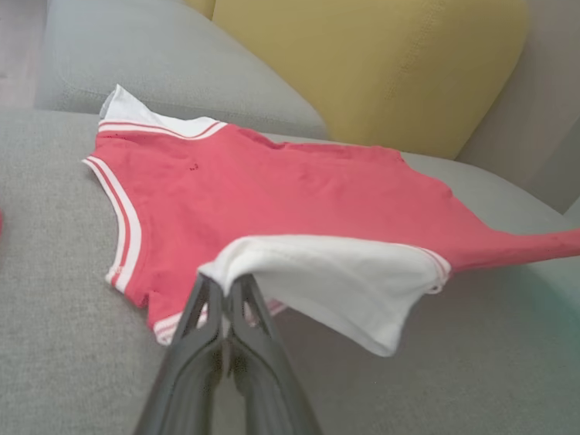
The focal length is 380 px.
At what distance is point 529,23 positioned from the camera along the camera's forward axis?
0.871 meters

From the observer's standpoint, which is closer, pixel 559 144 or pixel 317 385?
pixel 317 385

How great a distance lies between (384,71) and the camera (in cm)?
78.5

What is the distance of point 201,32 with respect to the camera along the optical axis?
1.084 metres

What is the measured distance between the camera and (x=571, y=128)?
0.816 m

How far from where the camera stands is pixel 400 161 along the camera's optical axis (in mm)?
565

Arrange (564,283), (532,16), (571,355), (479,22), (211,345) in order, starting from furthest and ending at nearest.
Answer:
(532,16), (479,22), (564,283), (571,355), (211,345)

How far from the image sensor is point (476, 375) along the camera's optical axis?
0.291 meters

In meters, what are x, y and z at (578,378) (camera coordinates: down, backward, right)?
(0.137, -0.346, 0.245)

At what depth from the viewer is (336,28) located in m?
0.898

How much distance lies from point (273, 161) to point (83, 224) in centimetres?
22.3

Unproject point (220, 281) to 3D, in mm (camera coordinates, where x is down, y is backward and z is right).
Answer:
(16, -94, -18)

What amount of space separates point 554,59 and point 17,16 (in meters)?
2.428

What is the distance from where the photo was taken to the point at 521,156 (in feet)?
2.901

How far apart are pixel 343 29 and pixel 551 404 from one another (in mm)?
795

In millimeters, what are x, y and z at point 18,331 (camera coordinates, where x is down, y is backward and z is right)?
(59, -172, -141)

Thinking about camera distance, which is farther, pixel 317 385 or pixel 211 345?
pixel 317 385

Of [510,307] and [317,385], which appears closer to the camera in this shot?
[317,385]

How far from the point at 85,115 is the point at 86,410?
344 mm

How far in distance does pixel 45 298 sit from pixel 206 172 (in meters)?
0.191

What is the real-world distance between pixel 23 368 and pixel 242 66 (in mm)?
845

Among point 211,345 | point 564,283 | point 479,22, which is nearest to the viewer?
point 211,345

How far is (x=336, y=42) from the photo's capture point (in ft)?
2.932
